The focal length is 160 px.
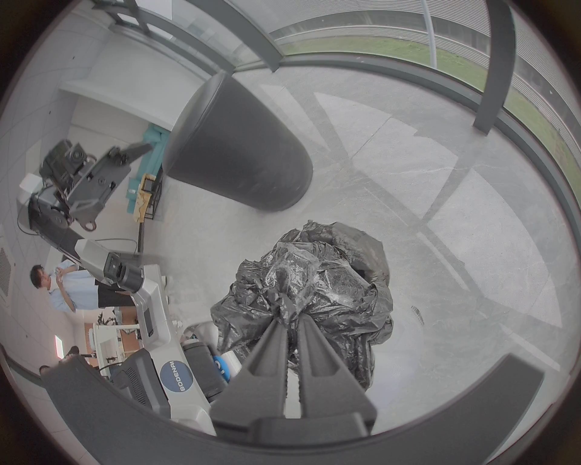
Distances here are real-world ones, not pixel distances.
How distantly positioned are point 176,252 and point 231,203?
3.209ft

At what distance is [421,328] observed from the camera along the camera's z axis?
1.004ft

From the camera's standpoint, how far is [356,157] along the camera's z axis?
1.638ft

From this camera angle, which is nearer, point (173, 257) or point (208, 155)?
point (208, 155)

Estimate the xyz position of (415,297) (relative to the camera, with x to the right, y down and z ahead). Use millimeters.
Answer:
(343, 181, 337)

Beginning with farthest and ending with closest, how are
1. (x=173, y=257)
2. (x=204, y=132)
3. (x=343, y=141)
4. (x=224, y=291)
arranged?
(x=173, y=257)
(x=224, y=291)
(x=343, y=141)
(x=204, y=132)

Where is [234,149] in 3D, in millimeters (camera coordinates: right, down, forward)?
(-125, -186, 320)

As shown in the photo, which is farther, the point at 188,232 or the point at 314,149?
the point at 188,232

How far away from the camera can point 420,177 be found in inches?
14.57

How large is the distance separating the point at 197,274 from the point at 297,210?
2.943 feet

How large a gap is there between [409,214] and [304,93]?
2.789 feet

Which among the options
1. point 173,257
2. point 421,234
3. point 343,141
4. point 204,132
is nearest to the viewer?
point 204,132

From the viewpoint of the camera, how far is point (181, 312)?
3.710ft

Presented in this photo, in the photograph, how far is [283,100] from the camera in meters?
0.804

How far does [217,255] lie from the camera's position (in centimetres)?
88.4

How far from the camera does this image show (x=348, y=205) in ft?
1.622

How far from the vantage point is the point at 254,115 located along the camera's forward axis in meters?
0.318

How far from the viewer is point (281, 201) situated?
551mm

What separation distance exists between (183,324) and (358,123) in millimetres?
1788

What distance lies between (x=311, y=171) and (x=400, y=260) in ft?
1.431

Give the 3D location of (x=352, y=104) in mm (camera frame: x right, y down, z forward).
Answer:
(272, -546, 532)

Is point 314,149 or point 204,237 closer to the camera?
point 314,149

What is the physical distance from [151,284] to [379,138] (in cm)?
89.5
